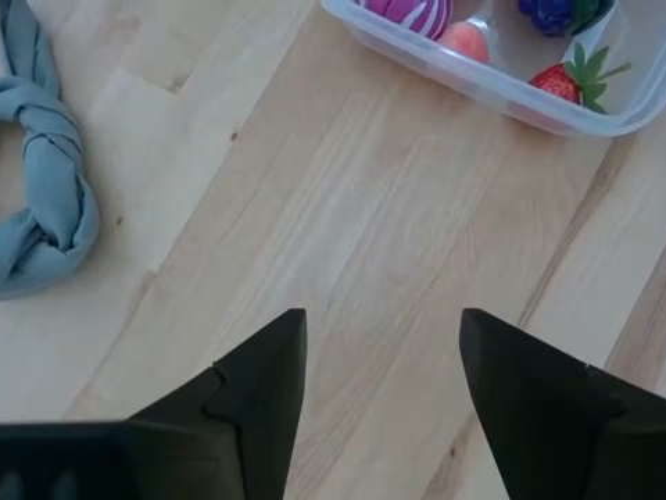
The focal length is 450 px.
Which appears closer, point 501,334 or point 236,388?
point 236,388

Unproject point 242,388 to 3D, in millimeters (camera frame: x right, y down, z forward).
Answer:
(-13, 21, 67)

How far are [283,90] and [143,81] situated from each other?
0.089 meters

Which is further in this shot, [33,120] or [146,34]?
[146,34]

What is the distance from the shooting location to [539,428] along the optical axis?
70 millimetres

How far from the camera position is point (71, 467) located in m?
0.035

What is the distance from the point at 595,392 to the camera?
63 millimetres

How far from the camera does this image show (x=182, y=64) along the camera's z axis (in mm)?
276

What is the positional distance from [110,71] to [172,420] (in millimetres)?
285

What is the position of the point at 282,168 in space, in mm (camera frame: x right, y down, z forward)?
(-29, -46, 259)

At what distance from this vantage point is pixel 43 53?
0.279 meters

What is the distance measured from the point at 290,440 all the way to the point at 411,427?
161 mm

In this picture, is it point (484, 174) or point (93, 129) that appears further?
point (93, 129)

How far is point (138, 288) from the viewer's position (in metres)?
0.262

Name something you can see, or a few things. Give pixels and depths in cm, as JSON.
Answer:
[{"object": "strawberry", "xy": [561, 81], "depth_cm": 21.4}]

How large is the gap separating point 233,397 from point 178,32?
276 millimetres

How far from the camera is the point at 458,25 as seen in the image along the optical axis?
22.4 centimetres

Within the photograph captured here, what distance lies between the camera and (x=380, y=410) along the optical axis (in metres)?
0.235
